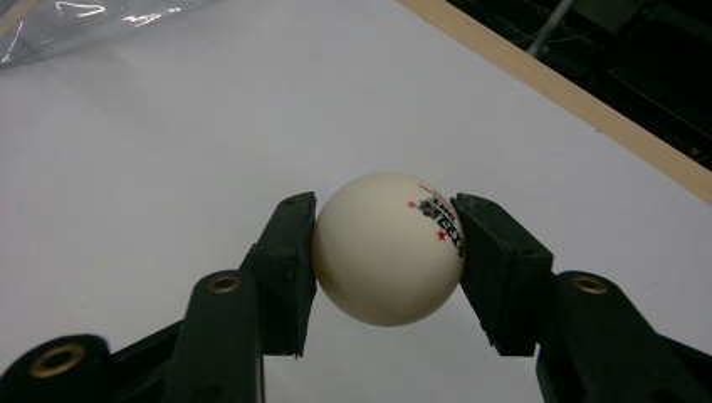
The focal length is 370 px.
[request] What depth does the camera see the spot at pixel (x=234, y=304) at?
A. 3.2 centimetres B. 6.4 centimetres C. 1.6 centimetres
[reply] B
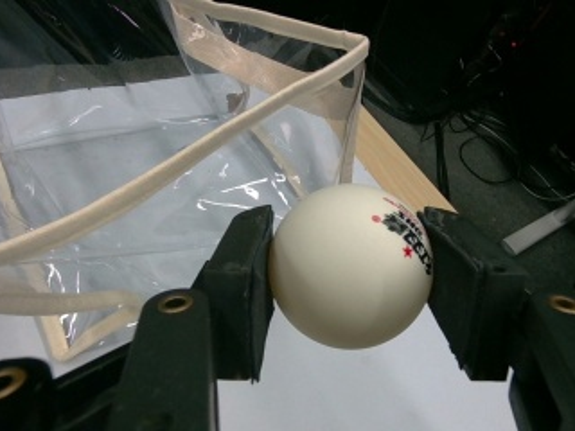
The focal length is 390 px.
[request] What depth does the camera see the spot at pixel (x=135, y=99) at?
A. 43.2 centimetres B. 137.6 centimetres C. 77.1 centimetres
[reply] A
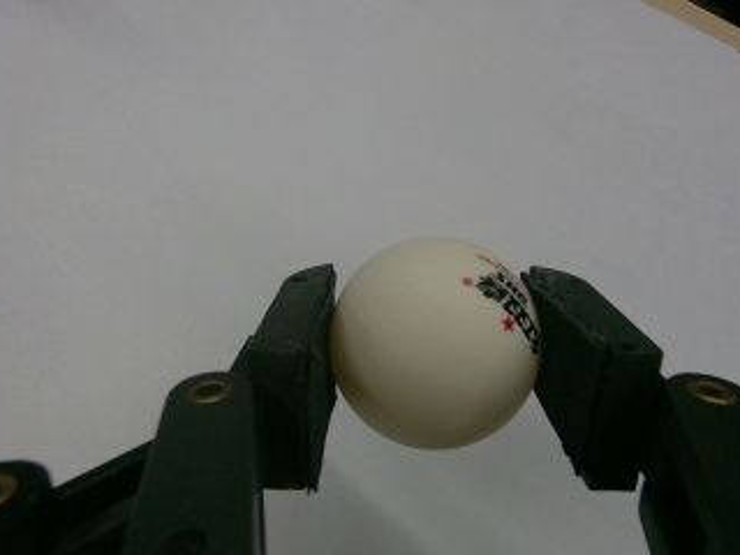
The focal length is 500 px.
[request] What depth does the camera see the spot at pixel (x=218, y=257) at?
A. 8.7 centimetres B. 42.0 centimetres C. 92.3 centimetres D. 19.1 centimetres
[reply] D
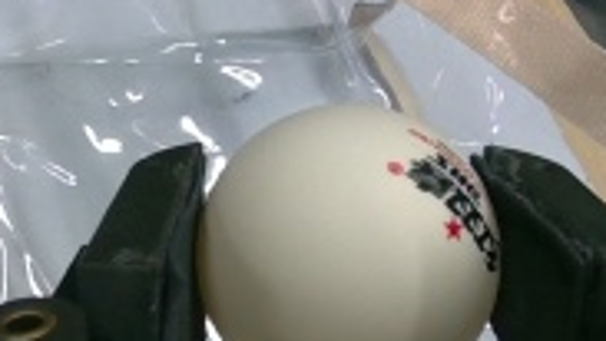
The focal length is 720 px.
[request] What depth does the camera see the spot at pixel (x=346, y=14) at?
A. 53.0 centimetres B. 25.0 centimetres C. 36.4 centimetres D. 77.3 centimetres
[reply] C
